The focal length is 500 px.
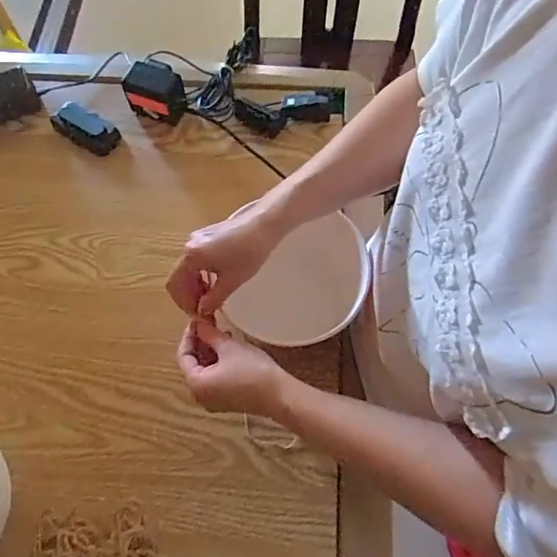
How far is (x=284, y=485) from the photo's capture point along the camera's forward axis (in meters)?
0.574

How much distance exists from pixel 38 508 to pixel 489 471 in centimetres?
45.4

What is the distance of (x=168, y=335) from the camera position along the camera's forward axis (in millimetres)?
622

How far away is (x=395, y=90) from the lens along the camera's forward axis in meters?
0.461

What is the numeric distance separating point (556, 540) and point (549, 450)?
7.4cm

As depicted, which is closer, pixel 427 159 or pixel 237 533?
pixel 427 159

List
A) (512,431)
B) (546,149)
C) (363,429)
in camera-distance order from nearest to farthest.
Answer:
(546,149)
(512,431)
(363,429)

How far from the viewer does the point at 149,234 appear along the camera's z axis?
0.670 metres

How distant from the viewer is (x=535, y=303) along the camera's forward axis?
0.272 meters

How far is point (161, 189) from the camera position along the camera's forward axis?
699 millimetres

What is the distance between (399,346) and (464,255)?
158 mm

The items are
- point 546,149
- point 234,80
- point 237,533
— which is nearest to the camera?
point 546,149

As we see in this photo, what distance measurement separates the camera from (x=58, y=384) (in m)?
0.601

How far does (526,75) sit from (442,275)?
13.0 cm

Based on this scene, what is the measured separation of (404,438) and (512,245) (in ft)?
0.660

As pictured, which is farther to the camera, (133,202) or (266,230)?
(133,202)

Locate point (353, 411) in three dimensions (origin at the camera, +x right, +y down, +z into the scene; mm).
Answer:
(60, 107, 430)

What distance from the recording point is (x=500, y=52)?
0.295 metres

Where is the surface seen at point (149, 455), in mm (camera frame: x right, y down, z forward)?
(-145, 196, 576)

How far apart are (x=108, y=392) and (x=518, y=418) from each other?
45.7cm

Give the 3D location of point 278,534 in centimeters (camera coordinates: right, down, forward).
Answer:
(-0.2, 26.6, 56.0)

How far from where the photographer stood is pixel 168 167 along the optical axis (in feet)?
2.343

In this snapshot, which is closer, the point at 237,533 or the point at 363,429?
the point at 363,429
